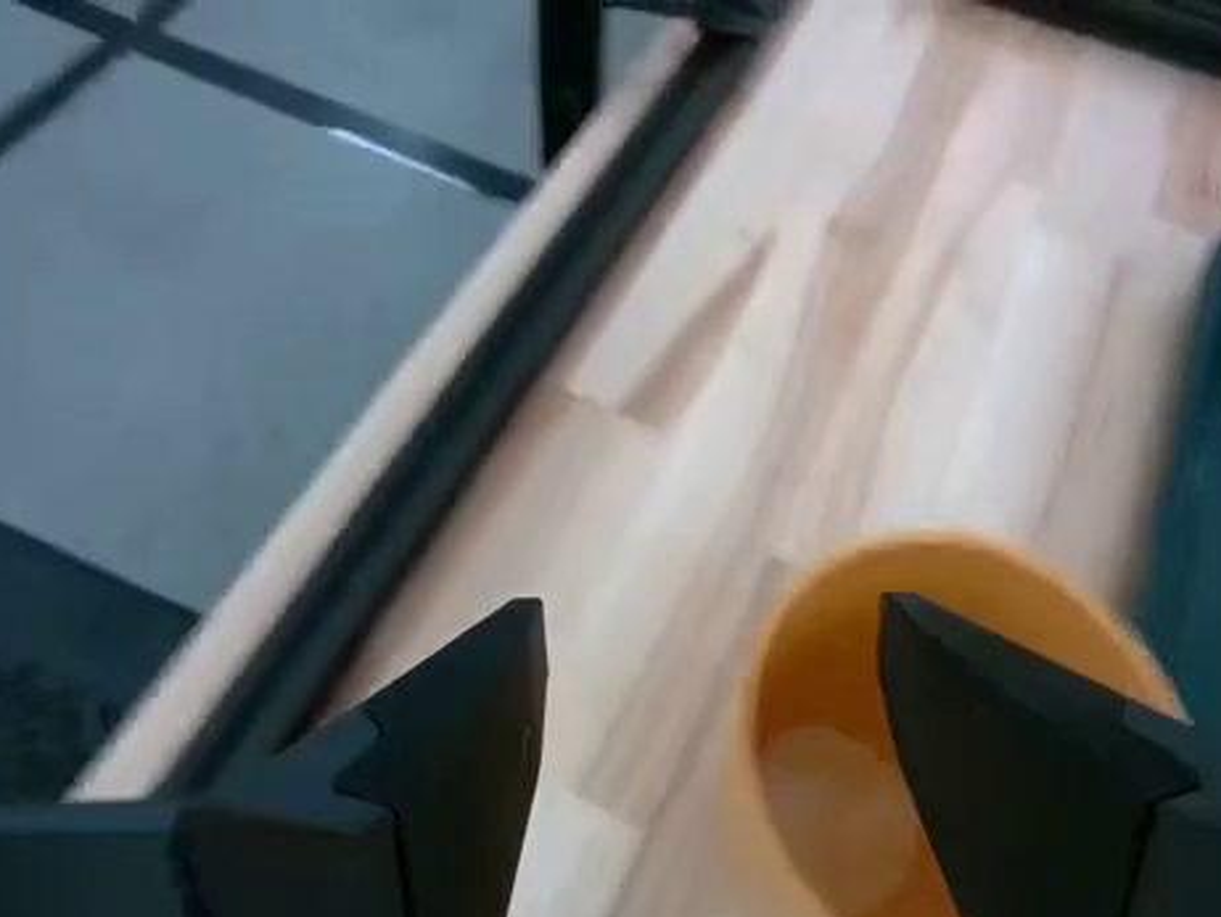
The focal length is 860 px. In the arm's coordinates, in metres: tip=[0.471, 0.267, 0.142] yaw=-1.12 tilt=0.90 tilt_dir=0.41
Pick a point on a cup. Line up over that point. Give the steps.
Cup: at (836, 799)
Where the gripper would land: (646, 828)
Offset right in the picture ~ 0.052 m
Offset up in the picture ~ 0.008 m
Picture right, in the arm's axes = (cos(yaw), sin(yaw)) = (cos(-1.12), sin(-1.12)) = (0.436, -0.900)
Picture up, in the arm's axes = (-sin(yaw), cos(yaw)) = (0.900, 0.436)
Move = offset right * picture right + offset up * picture up = 0.052 * (0.436, -0.900) + 0.008 * (0.900, 0.436) = (0.030, -0.043) m
Goal = tip + move = (0.471, 0.267) + (0.030, -0.043) = (0.501, 0.224) m
Distance to move = sqrt(0.030**2 + (-0.043)**2) = 0.052 m
Lined up already (within 0.02 m)? 0.052 >= 0.02, so no
